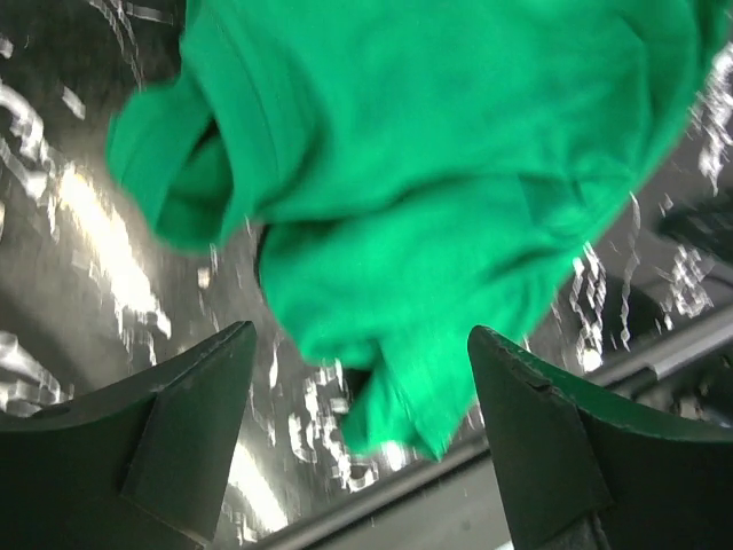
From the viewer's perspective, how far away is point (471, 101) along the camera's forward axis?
217 mm

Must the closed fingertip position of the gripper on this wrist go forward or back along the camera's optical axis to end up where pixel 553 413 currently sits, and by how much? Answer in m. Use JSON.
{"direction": "back", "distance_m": 0.062}

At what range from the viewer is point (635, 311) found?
1.195 feet

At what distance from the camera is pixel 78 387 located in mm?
231

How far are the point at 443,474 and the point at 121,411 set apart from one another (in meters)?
0.332

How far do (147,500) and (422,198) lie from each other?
0.175 metres

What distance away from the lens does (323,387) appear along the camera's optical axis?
285 millimetres

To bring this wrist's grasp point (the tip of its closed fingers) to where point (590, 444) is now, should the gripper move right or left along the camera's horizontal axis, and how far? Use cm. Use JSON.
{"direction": "right", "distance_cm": 3.9}

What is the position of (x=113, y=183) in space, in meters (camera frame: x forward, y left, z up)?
(0.203, 0.117, 0.044)

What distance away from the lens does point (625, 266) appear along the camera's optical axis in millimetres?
341

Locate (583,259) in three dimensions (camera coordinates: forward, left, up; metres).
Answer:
(0.322, -0.156, 0.014)

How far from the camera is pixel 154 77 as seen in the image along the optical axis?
0.635 ft

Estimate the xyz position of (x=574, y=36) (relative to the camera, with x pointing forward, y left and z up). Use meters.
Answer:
(0.237, -0.111, 0.131)

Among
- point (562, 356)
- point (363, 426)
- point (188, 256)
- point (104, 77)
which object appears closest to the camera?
point (104, 77)

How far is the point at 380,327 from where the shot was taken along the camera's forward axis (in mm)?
241

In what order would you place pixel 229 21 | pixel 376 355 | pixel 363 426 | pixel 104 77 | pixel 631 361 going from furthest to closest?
pixel 631 361
pixel 363 426
pixel 376 355
pixel 104 77
pixel 229 21

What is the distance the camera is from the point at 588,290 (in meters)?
0.336

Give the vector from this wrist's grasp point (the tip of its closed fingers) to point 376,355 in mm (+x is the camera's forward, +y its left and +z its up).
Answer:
(111, -7, -25)

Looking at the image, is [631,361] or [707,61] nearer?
[707,61]

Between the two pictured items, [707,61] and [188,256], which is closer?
[188,256]

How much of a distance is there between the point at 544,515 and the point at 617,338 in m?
0.328

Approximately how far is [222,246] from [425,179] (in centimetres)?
10.9

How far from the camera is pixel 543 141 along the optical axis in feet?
0.802

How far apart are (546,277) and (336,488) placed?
209mm

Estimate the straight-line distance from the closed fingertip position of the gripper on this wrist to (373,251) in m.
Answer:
0.078

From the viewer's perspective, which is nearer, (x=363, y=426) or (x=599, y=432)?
(x=599, y=432)

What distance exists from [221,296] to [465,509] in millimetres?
284
